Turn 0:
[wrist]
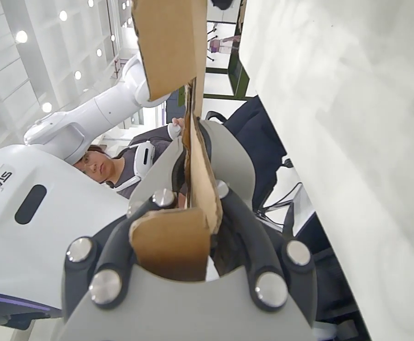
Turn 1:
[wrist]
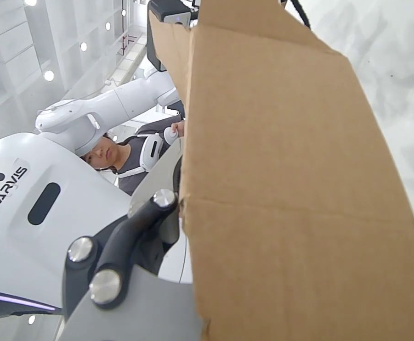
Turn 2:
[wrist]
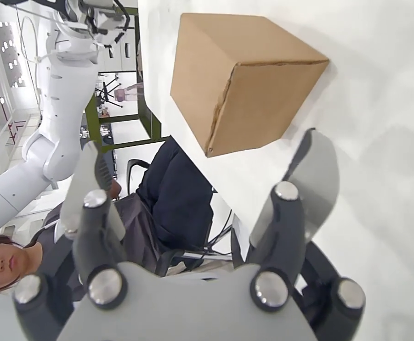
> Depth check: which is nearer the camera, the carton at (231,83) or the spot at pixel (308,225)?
The spot at pixel (308,225) is the nearer one.
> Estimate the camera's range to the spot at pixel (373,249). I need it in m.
It's roughly 0.16 metres from the lens.
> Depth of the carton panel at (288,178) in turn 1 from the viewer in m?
0.07 metres, roughly.
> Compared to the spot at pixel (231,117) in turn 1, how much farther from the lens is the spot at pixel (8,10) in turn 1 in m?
I'd say 3.13 metres.
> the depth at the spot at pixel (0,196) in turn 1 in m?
The spot at pixel (0,196) in turn 1 sits about 0.29 metres away.
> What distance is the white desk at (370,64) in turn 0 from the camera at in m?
Approximately 0.18 metres.
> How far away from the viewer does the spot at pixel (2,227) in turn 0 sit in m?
Maybe 0.29 metres.
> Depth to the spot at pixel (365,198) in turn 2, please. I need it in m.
Maybe 0.15 metres.
